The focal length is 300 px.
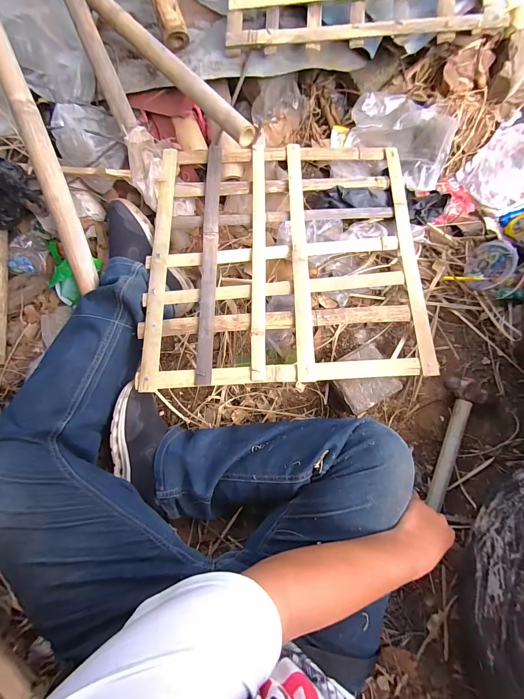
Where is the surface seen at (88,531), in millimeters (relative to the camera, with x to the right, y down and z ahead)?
(-243, 254, 420)

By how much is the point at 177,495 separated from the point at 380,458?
343 millimetres

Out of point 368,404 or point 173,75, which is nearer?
point 368,404

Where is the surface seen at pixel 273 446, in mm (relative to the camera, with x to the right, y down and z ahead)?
(19, 162, 505)

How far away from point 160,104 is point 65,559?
89.1 cm

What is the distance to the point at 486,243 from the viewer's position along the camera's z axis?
58.4 cm

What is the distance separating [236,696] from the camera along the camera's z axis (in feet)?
0.681

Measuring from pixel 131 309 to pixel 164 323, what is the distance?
7.0cm

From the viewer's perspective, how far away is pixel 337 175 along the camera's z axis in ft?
2.334

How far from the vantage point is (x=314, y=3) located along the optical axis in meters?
0.620

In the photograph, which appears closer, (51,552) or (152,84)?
(51,552)

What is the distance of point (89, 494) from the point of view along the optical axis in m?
0.440

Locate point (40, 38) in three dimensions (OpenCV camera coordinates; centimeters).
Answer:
(-48.0, -67.3, 65.2)

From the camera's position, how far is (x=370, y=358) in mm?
535

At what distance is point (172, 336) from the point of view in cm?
65.8

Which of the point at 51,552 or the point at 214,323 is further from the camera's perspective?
the point at 214,323

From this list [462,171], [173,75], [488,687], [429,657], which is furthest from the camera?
[462,171]

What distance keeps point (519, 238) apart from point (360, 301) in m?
0.373

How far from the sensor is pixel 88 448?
0.490 m

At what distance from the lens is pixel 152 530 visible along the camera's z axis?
0.462 metres

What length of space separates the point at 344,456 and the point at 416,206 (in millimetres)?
532

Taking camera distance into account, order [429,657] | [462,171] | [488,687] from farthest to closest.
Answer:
[462,171]
[429,657]
[488,687]

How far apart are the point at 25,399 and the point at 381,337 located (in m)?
0.629
